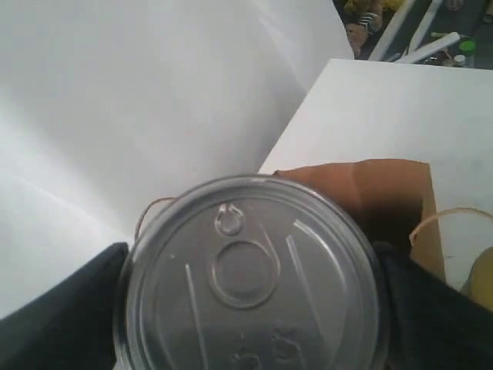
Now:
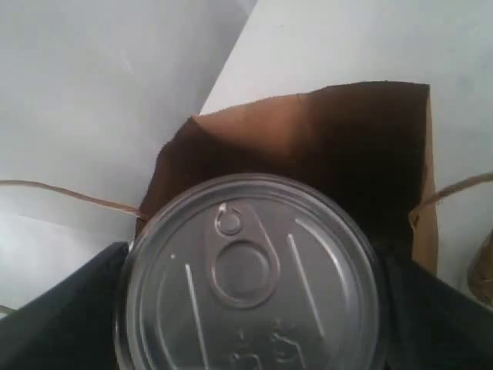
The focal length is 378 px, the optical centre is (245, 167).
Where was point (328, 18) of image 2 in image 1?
[372, 103]
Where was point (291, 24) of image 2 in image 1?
[341, 104]
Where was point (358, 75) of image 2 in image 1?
[392, 151]
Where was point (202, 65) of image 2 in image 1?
[265, 128]
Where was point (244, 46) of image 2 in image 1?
[301, 117]
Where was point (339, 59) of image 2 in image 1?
[377, 137]
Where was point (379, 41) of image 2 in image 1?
[411, 126]
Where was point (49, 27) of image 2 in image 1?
[167, 94]
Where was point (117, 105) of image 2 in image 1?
[199, 153]
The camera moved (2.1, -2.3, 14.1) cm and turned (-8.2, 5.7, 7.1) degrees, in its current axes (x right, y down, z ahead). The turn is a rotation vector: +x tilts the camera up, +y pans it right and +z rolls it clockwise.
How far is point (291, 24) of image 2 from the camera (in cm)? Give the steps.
Match in image 1: (341, 104)
Lens distortion: small
Without the rotation = (341, 104) rotated by (8.2, -5.7, -7.1) degrees = (293, 39)
Disparity in y = 39 - 24 = 15 px
Pixels from centre = 39 - 167 = -128 px
Depth = (focal length · move down - pixels from centre · move ahead) / disparity = (378 · (-2.3) - (-128) · 14.1) / 15 = (-869.4 - (-1804.8)) / 15 = 935.4 / 15 = 62.4 cm
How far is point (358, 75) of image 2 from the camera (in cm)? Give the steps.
Match in image 1: (392, 151)
Lens distortion: small
Without the rotation = (392, 151) rotated by (8.2, -5.7, -7.1) degrees = (346, 82)
Disparity in x = 346 - 358 = -12 px
Pixels from centre = 346 - 245 = 101 px
Depth = (focal length · move right - pixels from centre · move ahead) / disparity = (378 · 2.1 - 101 · 14.1) / (-12) = (793.8 - 1424.1) / (-12) = -630.3 / (-12) = 52.5 cm
